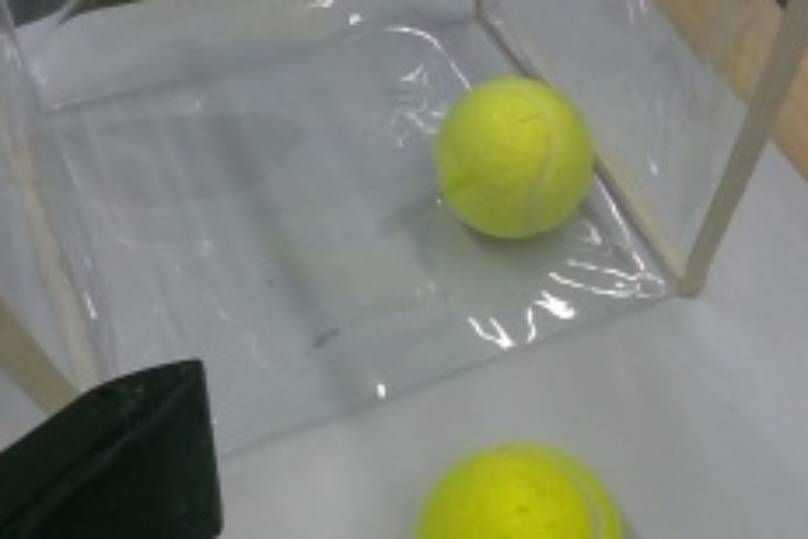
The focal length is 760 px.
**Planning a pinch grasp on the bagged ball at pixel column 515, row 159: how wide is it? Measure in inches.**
2.5 inches

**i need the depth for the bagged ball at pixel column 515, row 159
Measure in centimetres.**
29.4 centimetres

